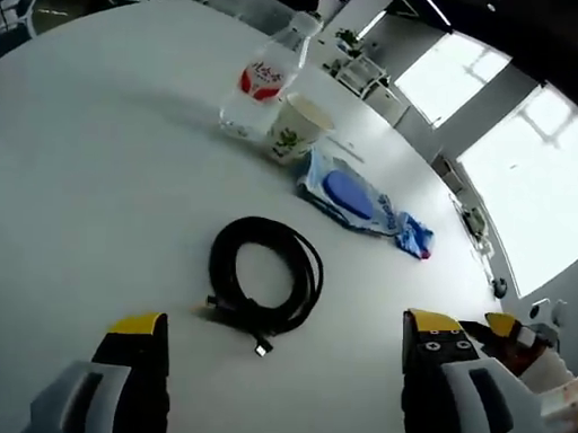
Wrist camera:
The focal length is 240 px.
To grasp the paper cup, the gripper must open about 2.2 inches.
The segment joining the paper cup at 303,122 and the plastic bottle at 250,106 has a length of 2.5 inches.
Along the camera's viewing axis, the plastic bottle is 10.0 inches out.
